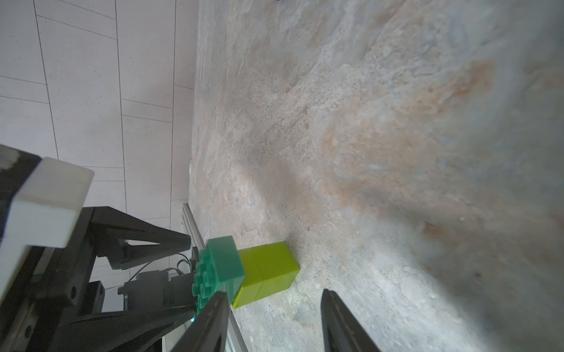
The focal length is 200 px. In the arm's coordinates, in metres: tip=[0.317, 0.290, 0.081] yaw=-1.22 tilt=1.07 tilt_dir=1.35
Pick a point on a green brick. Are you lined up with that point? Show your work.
Green brick: at (253, 280)
Where the gripper would land if it went straight down: (358, 270)
Error right in the image ≈ -0.071 m
Error up in the image ≈ -0.022 m
Image right, in the arm's axes = (cos(yaw), sin(yaw)) = (cos(-1.22), sin(-1.22)) = (0.344, -0.939)
Image up, in the arm's axes = (-sin(yaw), cos(yaw)) = (0.939, 0.344)
Move = error right × image right + error up × image up = -0.071 × (0.344, -0.939) + (-0.022) × (0.939, 0.344) = (-0.045, 0.059) m
Target = tip + move = (0.317, 0.290) + (-0.045, 0.059) = (0.272, 0.349) m
Length of the move = √((-0.045)² + 0.059²) = 0.074 m
Lined up (within 0.02 m)? 0.074 ≥ 0.02, so no
